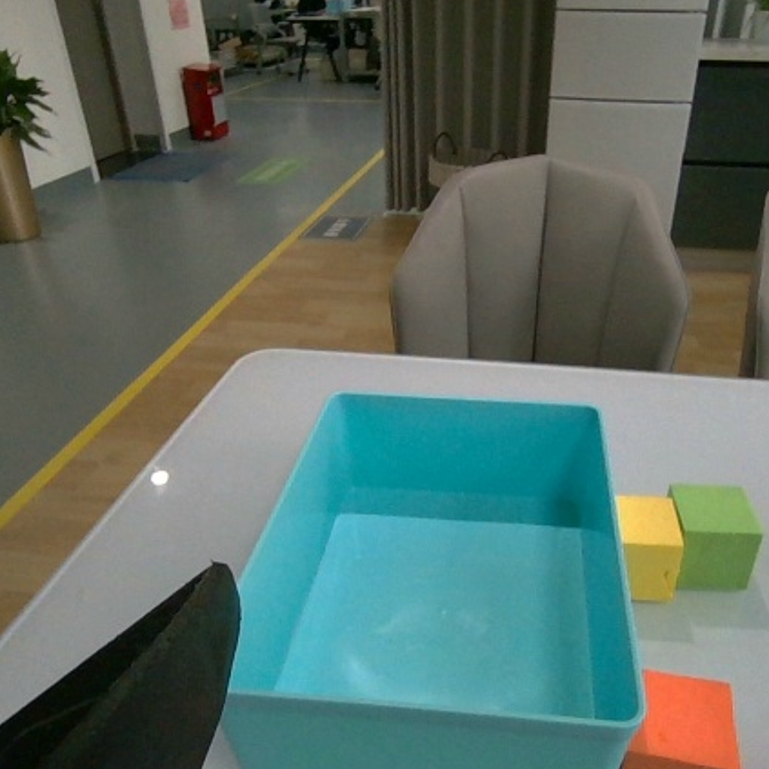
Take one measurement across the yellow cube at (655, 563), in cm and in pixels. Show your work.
Physical span ≈ 8.2 cm
Endpoints: (646, 497), (661, 601)
Span in the image = sqrt((661 - 646)^2 + (601 - 497)^2) = 105 px
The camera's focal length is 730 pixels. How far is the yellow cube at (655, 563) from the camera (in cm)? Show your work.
Distance = focal length * physical span / span in the image = 730 * 8.2 / 105 = 57.0 cm
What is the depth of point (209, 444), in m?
0.768
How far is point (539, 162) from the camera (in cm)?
100.6
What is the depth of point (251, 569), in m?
0.449
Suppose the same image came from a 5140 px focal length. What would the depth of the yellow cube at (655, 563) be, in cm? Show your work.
Distance = focal length * physical span / span in the image = 5140 * 8.2 / 105 = 401.4 cm
